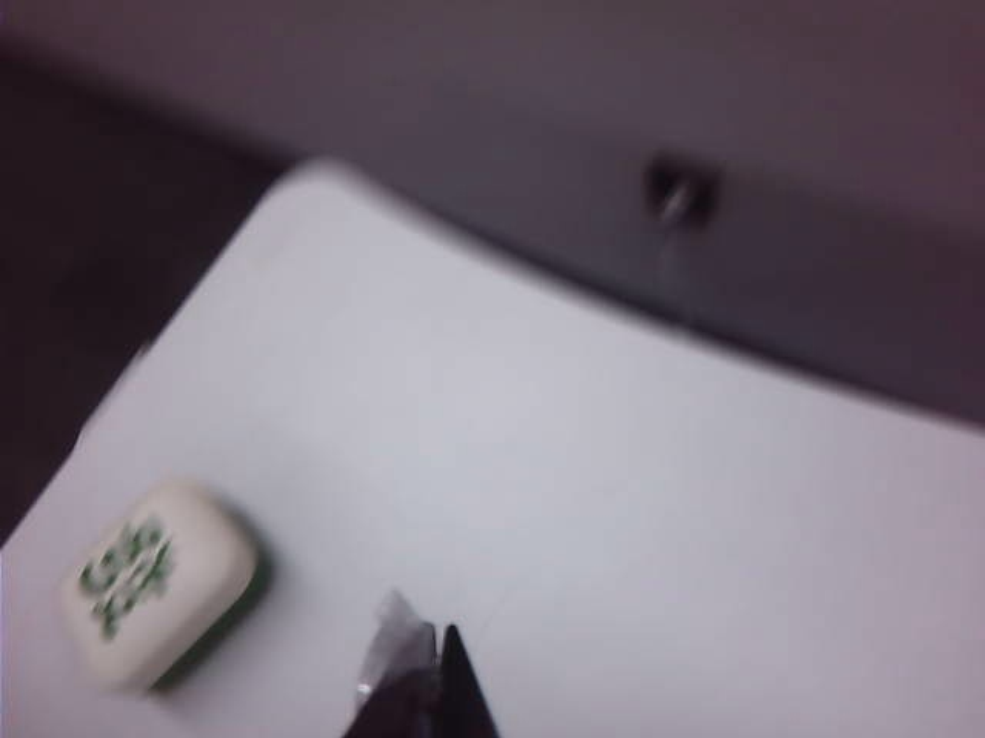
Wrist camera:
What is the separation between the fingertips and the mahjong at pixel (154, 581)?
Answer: ~36.1 centimetres
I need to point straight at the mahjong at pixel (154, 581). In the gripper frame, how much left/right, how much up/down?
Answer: 19.0 centimetres left, 22.7 centimetres down
